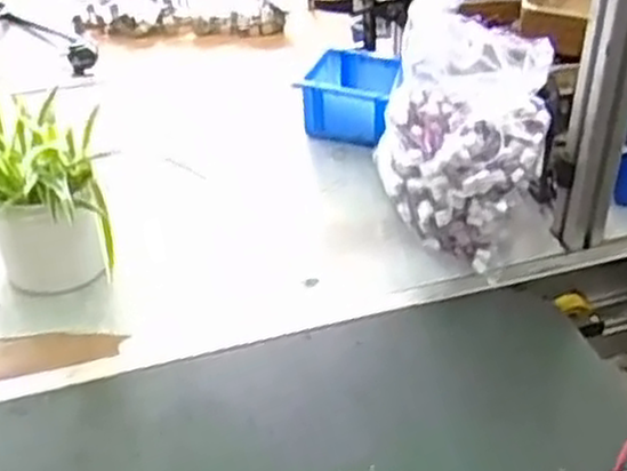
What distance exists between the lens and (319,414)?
2.281 ft

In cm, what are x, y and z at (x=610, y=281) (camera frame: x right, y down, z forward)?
(30.9, 4.8, 89.7)

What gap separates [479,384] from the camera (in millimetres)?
711

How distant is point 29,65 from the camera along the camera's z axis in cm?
118.7

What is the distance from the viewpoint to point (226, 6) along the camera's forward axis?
144.6 centimetres

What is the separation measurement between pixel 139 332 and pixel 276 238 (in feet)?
0.559

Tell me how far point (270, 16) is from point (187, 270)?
706mm

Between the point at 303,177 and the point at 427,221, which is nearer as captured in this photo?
the point at 427,221

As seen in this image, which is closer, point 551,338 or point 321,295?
point 551,338

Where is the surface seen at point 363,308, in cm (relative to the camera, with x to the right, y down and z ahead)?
(4.6, 6.5, 80.3)

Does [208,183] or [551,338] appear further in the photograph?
[208,183]

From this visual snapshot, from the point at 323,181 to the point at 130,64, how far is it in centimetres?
49.9

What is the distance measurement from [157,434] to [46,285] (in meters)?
0.217

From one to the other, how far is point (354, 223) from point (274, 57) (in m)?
0.575

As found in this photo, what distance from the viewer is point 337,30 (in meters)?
1.400

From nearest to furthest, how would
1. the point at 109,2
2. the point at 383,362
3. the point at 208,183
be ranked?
the point at 383,362 < the point at 208,183 < the point at 109,2

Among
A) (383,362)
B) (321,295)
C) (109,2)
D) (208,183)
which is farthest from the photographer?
(109,2)

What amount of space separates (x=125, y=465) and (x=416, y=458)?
0.694 ft

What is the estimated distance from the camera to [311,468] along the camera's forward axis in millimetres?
656

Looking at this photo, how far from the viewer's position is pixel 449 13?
83.6 centimetres

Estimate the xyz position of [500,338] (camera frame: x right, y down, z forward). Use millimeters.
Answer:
(160, 89, 748)

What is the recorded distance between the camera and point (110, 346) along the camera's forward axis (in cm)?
76.6

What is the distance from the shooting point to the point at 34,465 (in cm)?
66.2
